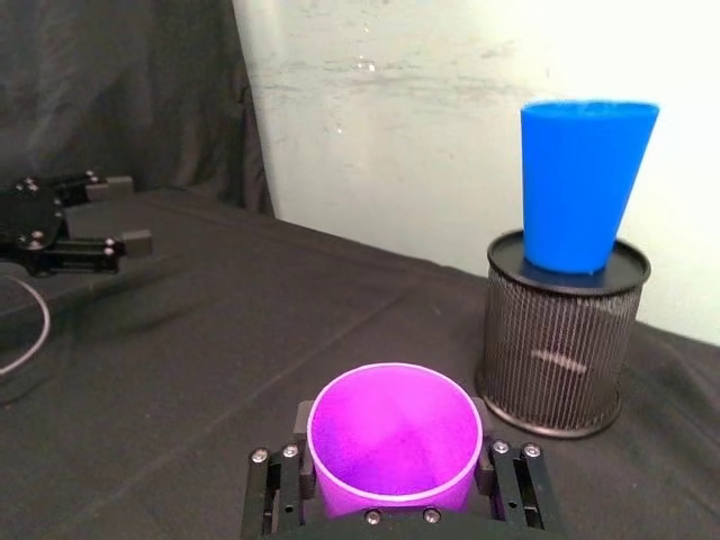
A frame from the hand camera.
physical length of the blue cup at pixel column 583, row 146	9.3 centimeters
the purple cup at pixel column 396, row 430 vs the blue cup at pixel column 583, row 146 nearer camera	the purple cup
